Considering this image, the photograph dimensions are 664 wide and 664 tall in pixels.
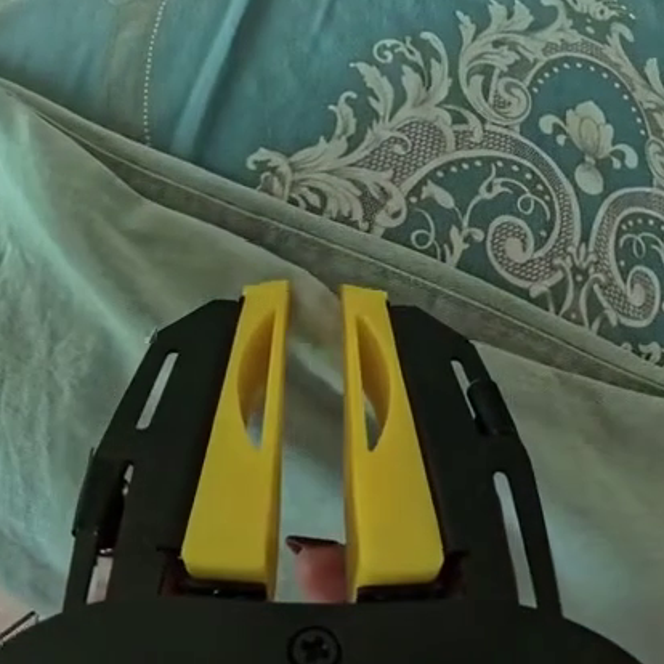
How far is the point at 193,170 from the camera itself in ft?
0.856

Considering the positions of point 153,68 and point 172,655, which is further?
point 153,68

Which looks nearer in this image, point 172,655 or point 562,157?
point 172,655

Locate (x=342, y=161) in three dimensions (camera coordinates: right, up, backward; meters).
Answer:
(0.007, 0.106, -0.267)

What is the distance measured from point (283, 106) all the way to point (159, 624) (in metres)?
0.290

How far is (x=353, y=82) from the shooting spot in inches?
10.68

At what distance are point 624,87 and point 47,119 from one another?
0.437 metres

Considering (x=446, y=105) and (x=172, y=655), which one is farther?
(x=446, y=105)

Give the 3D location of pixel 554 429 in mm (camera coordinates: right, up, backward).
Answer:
(132, -59, -247)

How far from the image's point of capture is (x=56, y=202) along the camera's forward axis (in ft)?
0.831

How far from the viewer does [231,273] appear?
0.248 m

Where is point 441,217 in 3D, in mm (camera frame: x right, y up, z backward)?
(67, 69, -262)

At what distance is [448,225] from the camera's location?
10.31 inches

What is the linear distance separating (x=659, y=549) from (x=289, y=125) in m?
0.367

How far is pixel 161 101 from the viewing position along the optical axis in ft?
0.901

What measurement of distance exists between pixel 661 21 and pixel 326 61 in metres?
0.301

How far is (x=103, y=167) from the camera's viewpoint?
0.255 metres

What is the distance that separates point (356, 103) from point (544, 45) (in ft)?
0.502

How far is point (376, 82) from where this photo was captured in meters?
0.270

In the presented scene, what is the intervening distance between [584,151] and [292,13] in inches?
9.04

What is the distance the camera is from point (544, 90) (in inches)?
10.46
